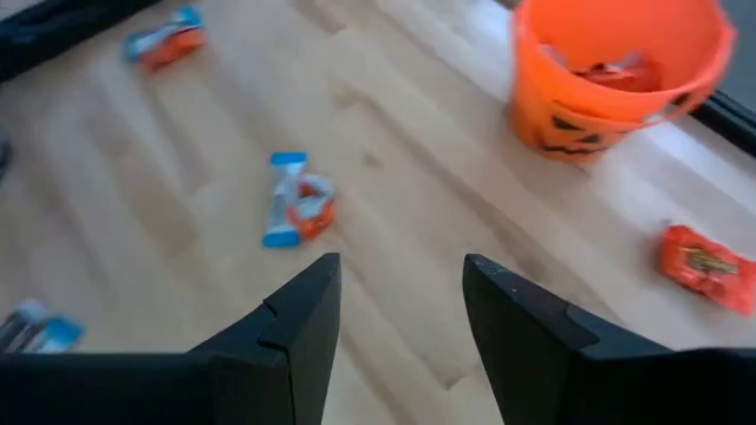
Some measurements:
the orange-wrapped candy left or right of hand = right
